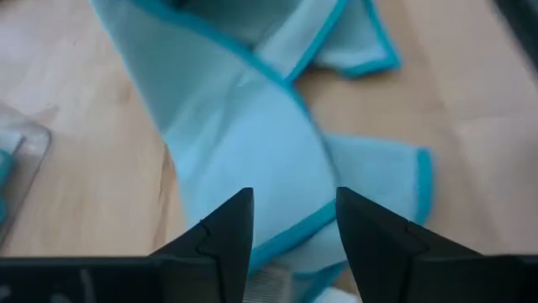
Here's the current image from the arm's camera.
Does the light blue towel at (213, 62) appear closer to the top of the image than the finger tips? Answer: Yes.
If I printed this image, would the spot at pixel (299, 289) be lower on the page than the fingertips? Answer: Yes.
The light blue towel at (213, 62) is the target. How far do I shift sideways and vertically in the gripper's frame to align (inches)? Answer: Left 2.0 in, up 2.0 in.
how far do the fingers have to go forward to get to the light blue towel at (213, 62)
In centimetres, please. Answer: About 10.6 cm.
